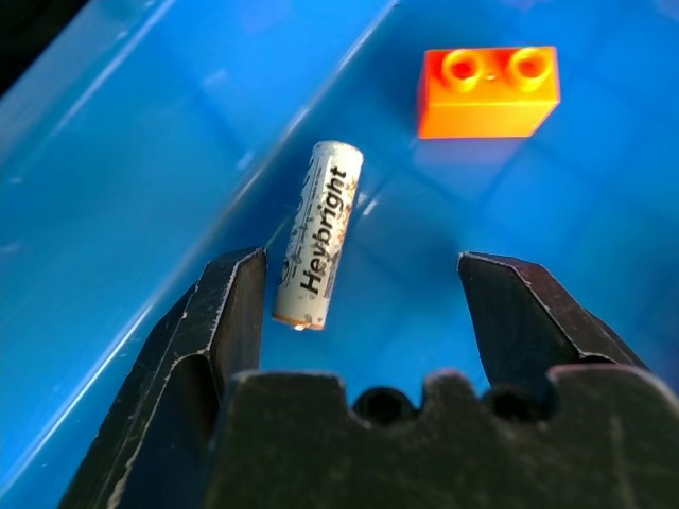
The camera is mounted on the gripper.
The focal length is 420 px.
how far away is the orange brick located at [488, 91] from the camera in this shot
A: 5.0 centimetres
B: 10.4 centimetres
B
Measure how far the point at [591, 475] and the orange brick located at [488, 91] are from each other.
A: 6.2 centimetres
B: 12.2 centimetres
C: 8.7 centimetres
C
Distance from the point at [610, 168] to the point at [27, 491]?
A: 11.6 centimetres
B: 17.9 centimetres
B
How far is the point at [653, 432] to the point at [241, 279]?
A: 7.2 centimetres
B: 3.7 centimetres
A
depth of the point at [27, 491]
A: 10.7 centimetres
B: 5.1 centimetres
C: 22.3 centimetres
A
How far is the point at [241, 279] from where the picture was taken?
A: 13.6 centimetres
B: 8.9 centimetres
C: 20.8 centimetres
B
